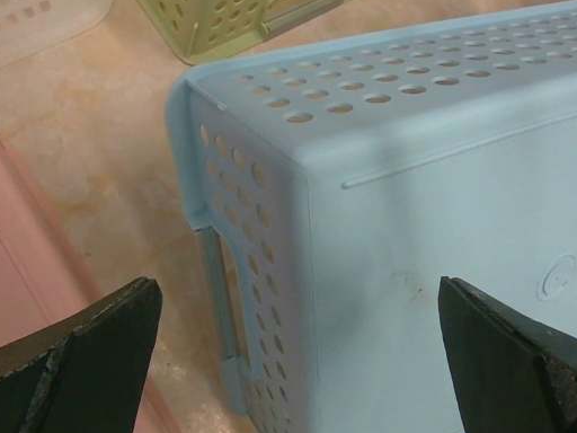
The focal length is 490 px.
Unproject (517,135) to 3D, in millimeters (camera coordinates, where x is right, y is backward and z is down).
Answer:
(84, -177, -30)

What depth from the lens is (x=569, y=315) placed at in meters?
0.246

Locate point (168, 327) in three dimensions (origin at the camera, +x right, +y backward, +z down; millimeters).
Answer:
(-72, -291, 67)

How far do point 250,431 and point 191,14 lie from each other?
0.842 feet

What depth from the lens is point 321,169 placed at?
14.5 cm

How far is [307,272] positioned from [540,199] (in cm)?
10.8

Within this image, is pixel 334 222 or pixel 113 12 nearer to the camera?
pixel 334 222

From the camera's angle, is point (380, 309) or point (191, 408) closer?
point (380, 309)

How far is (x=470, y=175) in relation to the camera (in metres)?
0.175

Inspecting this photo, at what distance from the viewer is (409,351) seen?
0.199 metres

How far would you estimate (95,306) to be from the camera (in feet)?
0.381

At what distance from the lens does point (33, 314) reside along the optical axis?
7.78 inches

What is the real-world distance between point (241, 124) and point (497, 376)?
0.104 m

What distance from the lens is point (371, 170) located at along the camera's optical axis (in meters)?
0.153

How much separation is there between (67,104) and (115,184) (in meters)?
0.058

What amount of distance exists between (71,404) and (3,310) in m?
0.125

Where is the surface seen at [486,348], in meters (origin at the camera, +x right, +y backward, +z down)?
(0.045, -0.109, 0.030)

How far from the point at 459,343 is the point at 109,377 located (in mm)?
88

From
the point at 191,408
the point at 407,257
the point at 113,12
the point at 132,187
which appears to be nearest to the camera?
the point at 407,257

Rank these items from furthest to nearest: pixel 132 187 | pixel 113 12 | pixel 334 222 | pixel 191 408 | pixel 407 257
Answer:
1. pixel 113 12
2. pixel 132 187
3. pixel 191 408
4. pixel 407 257
5. pixel 334 222

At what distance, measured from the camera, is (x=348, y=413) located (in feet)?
0.643

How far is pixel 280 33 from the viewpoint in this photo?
14.37 inches

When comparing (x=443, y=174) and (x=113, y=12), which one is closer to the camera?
(x=443, y=174)
